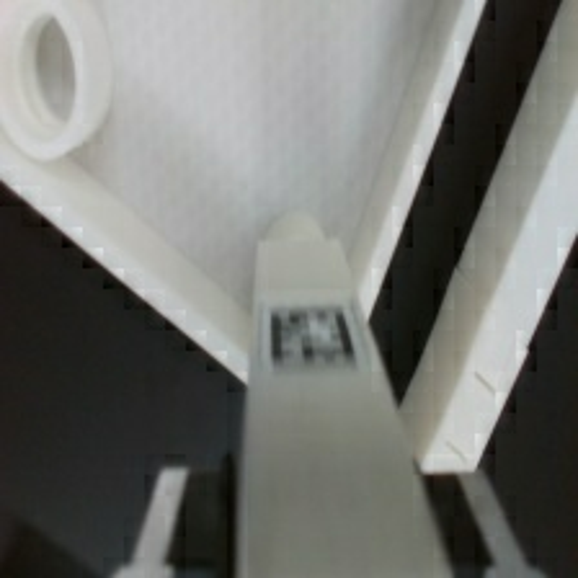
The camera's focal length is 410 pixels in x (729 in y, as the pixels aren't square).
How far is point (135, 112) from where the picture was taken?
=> Somewhere near 16.7 centimeters.
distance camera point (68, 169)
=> 16.2 centimeters.
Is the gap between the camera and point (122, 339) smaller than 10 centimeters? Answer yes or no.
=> No.
